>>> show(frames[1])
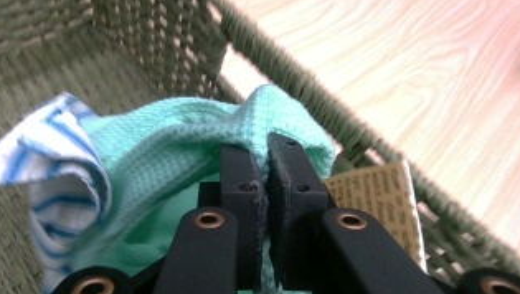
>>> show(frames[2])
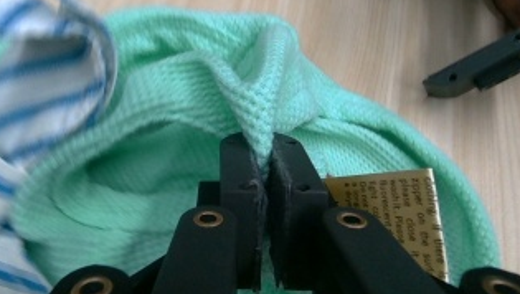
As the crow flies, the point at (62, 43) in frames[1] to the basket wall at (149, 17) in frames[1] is 10 centimetres.
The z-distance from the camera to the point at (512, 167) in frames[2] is 18 centimetres.
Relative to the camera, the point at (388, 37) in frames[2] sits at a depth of 20 centimetres.
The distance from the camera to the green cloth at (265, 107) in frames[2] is 10 centimetres.
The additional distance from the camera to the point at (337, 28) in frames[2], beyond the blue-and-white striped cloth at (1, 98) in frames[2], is 10 centimetres.
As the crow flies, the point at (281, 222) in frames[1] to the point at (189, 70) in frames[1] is 17 centimetres.
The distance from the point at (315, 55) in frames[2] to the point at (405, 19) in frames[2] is 7 centimetres.
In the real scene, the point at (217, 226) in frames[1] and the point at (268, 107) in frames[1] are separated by 5 centimetres, point to point.
